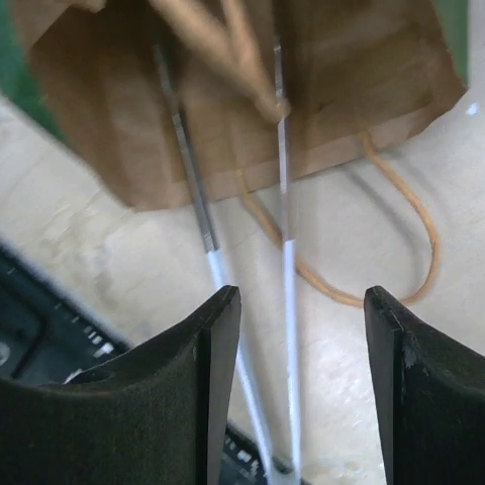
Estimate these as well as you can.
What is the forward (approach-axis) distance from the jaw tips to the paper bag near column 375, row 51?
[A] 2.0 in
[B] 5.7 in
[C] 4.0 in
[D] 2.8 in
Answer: [B] 5.7 in
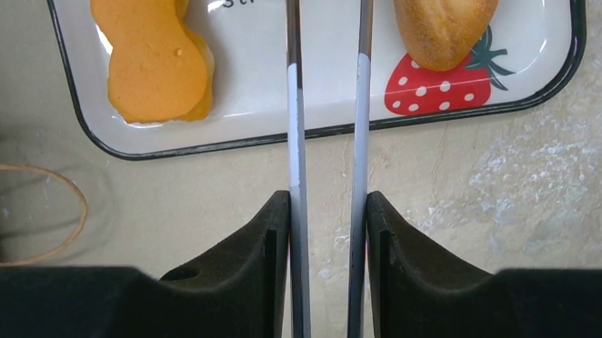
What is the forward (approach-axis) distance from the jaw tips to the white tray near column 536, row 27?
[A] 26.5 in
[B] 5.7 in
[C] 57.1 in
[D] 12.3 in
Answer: [B] 5.7 in
